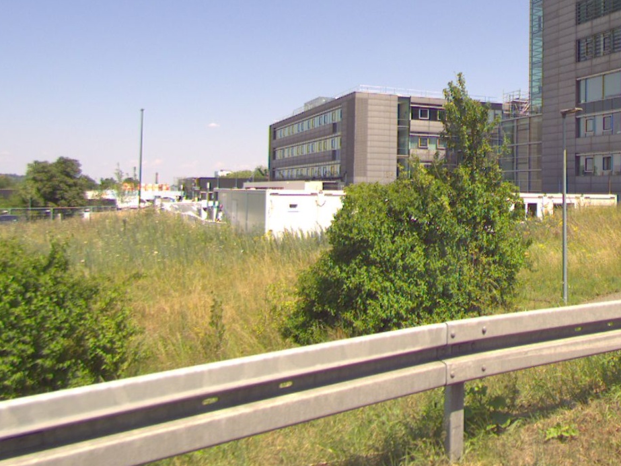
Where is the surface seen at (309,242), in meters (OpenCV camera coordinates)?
(0.05, 0.34, 26.51)

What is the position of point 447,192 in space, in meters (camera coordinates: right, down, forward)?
(3.23, -0.87, 15.48)

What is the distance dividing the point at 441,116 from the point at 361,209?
3.20 m

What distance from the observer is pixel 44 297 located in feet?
39.7

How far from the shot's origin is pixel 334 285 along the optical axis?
15.4 m

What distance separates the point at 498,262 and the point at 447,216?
2.10m

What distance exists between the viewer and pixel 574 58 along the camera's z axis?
5917 centimetres

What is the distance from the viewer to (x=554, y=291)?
1828 centimetres

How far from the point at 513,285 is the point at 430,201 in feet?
15.7

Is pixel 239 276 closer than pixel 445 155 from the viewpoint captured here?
No

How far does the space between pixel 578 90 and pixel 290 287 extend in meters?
49.4

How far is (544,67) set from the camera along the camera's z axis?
64.0m

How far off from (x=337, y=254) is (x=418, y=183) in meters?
2.75

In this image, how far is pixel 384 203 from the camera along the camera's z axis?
15917 millimetres

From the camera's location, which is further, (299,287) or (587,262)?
(587,262)

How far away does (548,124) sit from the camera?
63.7 metres

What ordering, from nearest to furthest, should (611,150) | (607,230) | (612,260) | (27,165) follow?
(612,260)
(607,230)
(611,150)
(27,165)

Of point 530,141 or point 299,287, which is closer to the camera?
point 299,287

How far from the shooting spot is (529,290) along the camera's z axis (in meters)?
18.9

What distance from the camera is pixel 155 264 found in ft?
74.6

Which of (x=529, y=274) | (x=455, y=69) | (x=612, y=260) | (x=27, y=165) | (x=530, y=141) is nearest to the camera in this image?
(x=455, y=69)

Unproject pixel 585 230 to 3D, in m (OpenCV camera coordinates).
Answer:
(12.52, 0.01, 29.03)

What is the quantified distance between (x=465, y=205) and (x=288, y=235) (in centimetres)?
1608
